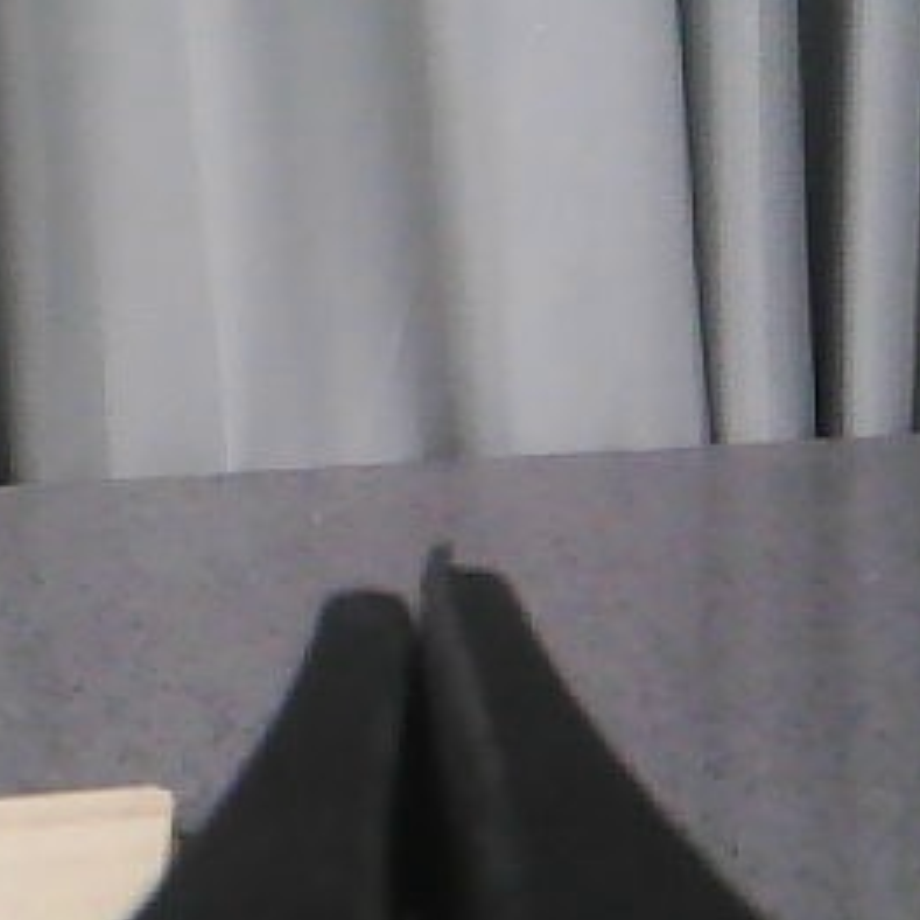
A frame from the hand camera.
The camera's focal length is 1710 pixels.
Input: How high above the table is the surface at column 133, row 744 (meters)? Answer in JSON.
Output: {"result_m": 0.000}
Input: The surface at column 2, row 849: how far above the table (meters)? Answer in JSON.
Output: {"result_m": 0.019}
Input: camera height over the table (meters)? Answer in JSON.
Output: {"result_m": 0.288}
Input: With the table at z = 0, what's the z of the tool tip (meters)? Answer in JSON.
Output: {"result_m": 0.231}
